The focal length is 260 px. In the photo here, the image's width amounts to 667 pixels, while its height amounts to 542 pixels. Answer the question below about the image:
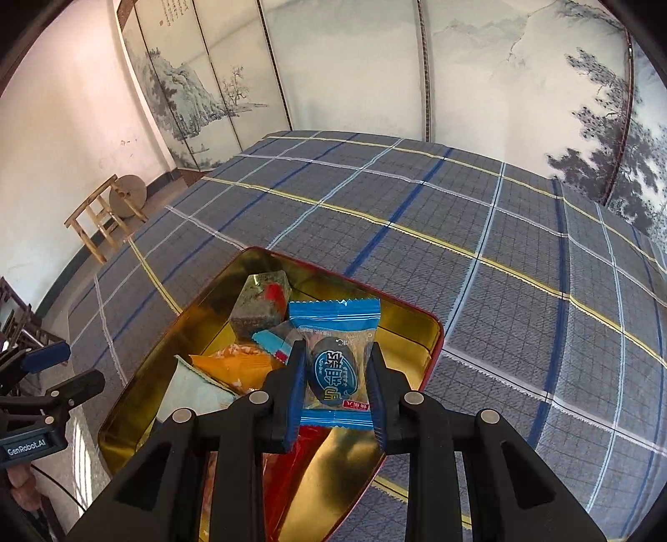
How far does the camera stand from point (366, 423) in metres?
0.105

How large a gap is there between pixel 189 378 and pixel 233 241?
0.655ft

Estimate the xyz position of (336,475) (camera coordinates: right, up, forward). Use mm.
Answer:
(1, -128, 136)

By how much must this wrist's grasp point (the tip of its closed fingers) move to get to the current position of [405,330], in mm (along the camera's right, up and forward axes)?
(51, 1, 52)

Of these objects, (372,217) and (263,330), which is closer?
(263,330)

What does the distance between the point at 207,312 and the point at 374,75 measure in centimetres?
67.3

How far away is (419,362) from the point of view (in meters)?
0.177

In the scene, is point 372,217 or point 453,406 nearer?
point 453,406

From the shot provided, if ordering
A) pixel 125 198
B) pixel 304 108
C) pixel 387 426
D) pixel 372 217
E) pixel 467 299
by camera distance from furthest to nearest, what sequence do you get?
pixel 125 198
pixel 304 108
pixel 372 217
pixel 467 299
pixel 387 426

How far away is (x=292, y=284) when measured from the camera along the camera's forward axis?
23.3 centimetres

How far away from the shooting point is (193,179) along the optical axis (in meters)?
1.646

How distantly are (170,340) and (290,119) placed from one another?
861 mm

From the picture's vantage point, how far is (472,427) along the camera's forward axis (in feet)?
0.208

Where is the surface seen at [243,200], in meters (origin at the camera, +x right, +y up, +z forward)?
(-0.145, 0.131, 0.376)

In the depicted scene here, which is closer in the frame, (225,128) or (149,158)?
(225,128)

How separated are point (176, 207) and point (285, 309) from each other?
39.4 centimetres

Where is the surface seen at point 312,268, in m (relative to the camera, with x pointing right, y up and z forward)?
(-0.017, 0.010, 0.188)

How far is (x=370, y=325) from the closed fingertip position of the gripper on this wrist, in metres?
0.026

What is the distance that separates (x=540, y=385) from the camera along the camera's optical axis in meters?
0.141

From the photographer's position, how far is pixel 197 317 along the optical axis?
0.192m

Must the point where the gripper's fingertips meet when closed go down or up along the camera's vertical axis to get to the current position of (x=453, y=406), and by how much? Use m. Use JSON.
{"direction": "down", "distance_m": 0.050}

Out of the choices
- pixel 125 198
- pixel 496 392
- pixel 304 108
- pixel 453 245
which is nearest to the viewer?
pixel 496 392

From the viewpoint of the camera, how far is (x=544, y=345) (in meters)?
0.160

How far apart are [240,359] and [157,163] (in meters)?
3.216

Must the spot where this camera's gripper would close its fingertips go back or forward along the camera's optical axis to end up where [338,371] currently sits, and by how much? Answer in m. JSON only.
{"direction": "back", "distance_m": 0.024}

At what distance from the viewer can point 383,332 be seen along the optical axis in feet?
0.649

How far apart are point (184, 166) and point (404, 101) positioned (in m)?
1.723
